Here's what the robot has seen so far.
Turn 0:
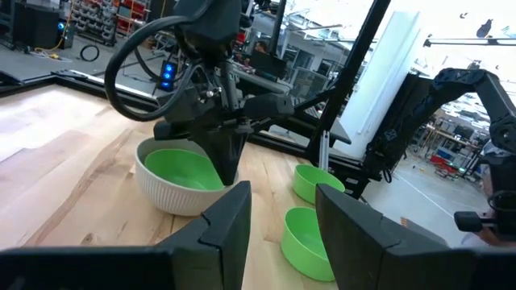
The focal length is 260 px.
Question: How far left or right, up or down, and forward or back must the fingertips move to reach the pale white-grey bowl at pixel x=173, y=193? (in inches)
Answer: Left 4.6 inches, then down 4.2 inches, then forward 7.2 inches

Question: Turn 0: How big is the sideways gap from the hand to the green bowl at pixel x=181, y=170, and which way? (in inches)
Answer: Left 5.5 inches

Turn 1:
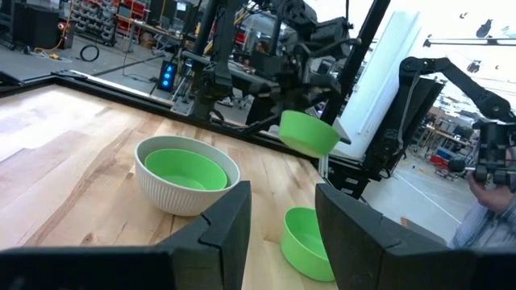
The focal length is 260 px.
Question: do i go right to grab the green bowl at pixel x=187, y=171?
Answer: No

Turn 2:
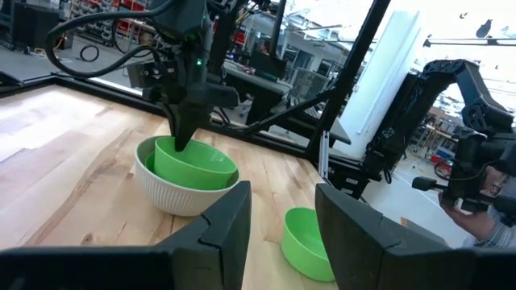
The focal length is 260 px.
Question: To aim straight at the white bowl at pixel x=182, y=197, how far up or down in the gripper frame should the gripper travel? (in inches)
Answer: Down 4.4 inches

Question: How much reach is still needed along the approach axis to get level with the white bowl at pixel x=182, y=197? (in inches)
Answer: 7.3 inches

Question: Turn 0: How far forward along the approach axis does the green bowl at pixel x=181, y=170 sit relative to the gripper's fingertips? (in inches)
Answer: 11.6 inches

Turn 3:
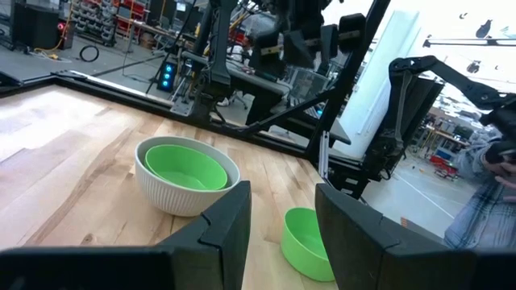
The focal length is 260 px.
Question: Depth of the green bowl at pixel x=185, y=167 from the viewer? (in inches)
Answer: 17.1 inches

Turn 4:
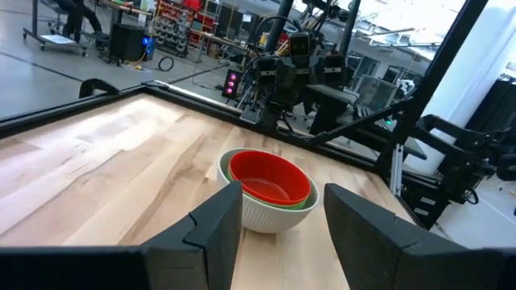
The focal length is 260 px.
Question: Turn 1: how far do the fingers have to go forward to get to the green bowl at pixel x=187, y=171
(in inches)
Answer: 11.8 inches

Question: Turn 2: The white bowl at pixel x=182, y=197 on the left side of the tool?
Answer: Yes

